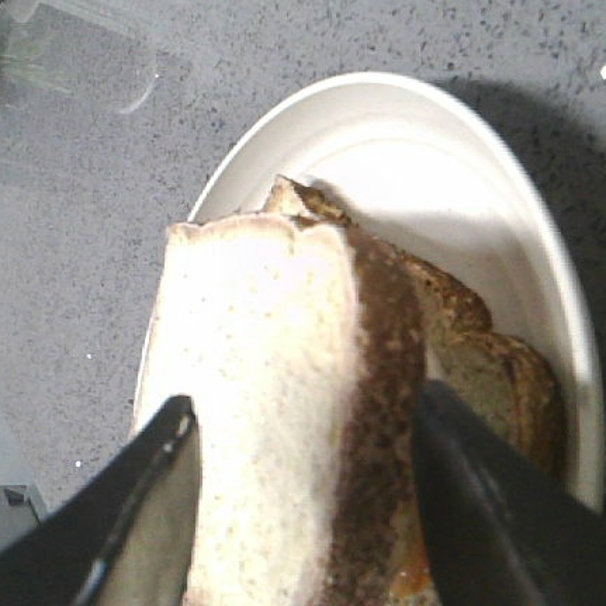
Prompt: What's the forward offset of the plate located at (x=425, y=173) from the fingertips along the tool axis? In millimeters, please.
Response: approximately 101 mm

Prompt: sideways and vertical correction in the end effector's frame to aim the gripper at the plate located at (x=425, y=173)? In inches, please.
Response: right 1.3 in, up 0.8 in

